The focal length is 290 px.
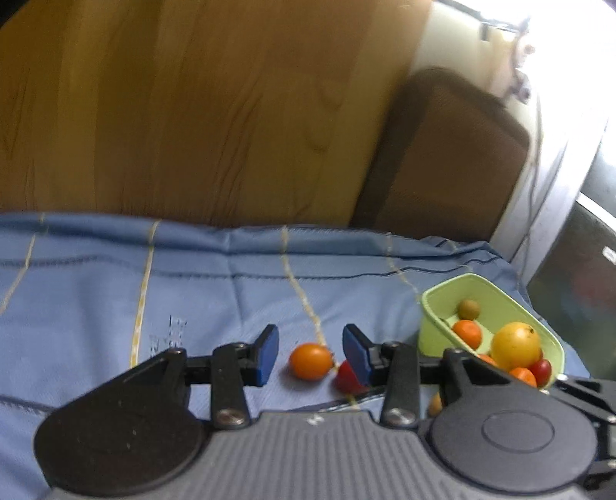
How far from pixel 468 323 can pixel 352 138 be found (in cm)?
24.6

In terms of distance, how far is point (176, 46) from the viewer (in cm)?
19.1

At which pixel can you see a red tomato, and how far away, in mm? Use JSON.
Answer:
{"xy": [345, 379], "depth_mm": 192}

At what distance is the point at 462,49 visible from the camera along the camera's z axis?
0.28 metres

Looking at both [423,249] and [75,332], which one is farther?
[423,249]

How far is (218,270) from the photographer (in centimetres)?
28.3

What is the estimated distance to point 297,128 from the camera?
28.7 centimetres

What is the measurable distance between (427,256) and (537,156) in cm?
39.7

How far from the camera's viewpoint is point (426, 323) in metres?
0.24

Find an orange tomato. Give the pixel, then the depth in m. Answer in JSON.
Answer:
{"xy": [311, 360], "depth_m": 0.190}

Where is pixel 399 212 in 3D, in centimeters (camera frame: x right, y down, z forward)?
(12.3, -7.6, 40.5)

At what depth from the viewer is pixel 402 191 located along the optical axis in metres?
0.38

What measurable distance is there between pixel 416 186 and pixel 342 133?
0.14 m

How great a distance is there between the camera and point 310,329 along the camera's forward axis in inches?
9.74

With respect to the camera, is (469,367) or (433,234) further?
(433,234)

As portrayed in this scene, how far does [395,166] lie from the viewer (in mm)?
355

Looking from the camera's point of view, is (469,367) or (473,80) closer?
(469,367)

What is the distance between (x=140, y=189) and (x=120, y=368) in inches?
7.98

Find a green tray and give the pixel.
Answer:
(434,307)

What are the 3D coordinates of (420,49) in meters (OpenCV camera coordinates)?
(0.135, -0.274, 0.272)
